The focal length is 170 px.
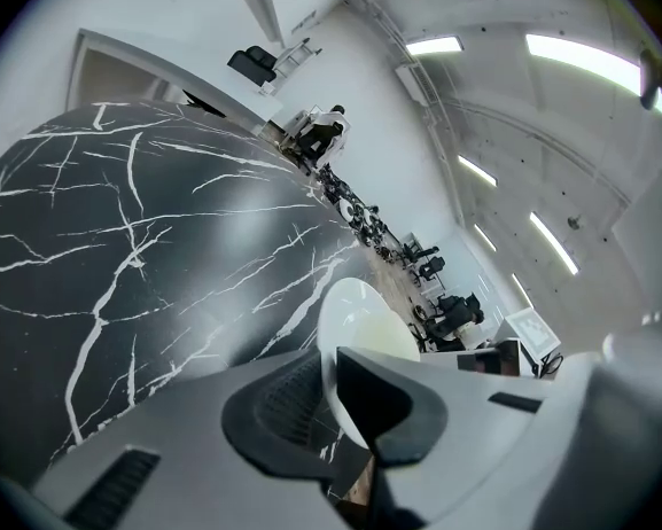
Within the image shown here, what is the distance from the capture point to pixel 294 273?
26.8 cm

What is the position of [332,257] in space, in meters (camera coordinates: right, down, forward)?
(0.003, -0.017, 0.391)

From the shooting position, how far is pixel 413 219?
5.48 meters

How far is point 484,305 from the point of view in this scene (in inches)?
170.19

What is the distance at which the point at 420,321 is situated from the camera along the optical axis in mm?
3335

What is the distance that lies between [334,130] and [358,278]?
2531 millimetres

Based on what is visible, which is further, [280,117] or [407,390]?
[280,117]

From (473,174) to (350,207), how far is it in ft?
14.43

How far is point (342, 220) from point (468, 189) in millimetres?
6221

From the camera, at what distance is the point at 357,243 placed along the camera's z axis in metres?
0.58

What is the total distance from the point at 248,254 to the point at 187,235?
0.262 feet

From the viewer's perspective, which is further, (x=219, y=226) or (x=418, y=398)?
(x=219, y=226)

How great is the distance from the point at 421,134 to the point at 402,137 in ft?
1.91

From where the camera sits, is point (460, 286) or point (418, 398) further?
point (460, 286)

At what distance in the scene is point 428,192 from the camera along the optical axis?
4764mm

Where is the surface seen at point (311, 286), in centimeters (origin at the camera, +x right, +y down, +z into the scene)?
(-3.2, 3.5, 28.4)

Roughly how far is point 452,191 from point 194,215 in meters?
6.49

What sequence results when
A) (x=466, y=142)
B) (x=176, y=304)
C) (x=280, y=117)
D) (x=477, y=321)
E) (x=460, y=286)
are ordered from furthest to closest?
1. (x=460, y=286)
2. (x=466, y=142)
3. (x=280, y=117)
4. (x=477, y=321)
5. (x=176, y=304)

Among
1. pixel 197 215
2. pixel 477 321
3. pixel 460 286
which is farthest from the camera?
pixel 460 286

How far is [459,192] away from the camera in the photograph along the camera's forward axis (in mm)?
4536

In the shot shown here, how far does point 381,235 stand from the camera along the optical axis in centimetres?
407.5

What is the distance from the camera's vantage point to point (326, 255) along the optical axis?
0.38 metres

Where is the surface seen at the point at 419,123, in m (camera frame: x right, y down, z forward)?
(2.230, -3.555, 3.354)
